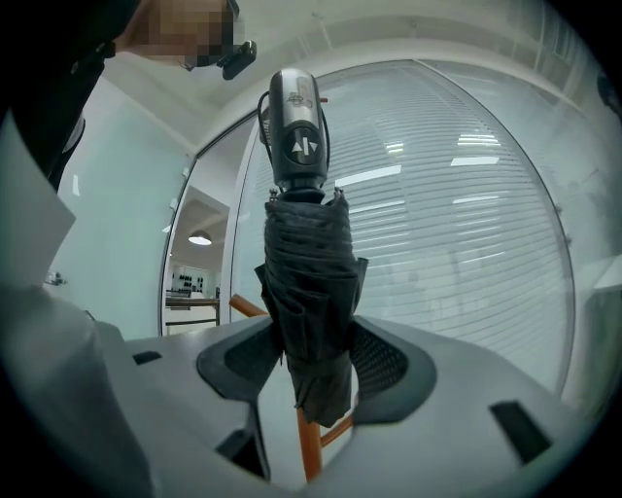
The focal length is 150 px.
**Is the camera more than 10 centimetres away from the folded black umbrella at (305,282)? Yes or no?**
No.

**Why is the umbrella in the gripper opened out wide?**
It isn't opened out; the umbrella is folded up.

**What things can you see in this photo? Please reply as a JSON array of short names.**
["umbrella", "gripper", "glass wall", "window blinds", "doorway", "ceiling lamp", "wooden furniture"]

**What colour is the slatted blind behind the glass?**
White or pale grey

